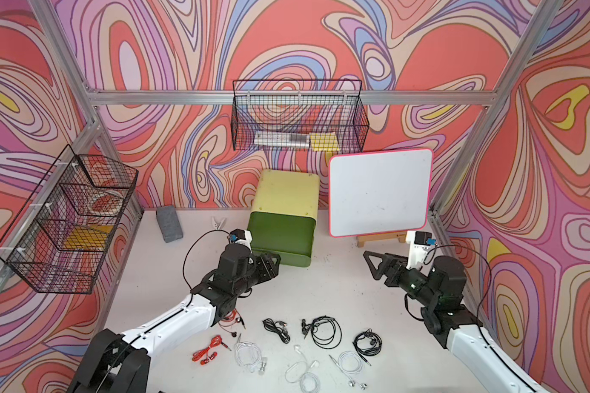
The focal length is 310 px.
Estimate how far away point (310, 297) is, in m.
0.98
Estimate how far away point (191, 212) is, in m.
1.25
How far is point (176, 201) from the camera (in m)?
1.23
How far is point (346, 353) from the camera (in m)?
0.87
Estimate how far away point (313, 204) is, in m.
0.93
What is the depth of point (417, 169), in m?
1.02
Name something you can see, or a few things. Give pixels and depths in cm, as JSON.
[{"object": "red earphones bundled", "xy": [216, 340], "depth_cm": 88.4}, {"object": "pink framed whiteboard", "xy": [376, 192], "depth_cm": 102.7}, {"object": "yellow pink drawer cabinet", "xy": [280, 191], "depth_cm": 97.3}, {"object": "grey felt eraser block", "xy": [167, 216], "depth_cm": 116.6}, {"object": "white plastic clip", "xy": [216, 226], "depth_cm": 114.4}]
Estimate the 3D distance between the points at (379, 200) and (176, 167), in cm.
71.3
